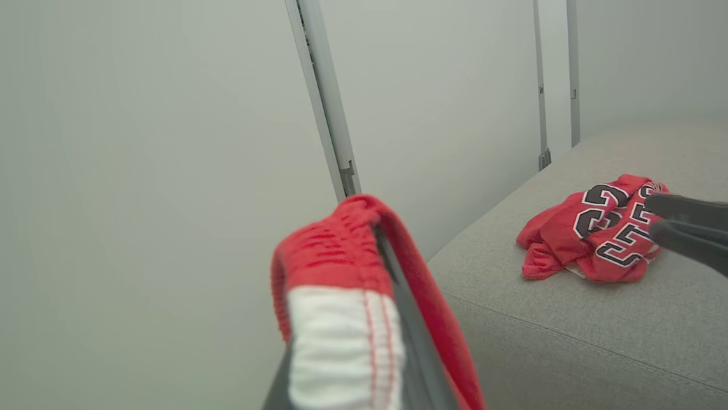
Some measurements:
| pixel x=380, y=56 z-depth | 31.4in |
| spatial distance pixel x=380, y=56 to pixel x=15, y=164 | 26.7in |
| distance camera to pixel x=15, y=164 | 16.0in |
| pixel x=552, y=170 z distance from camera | 31.5in |
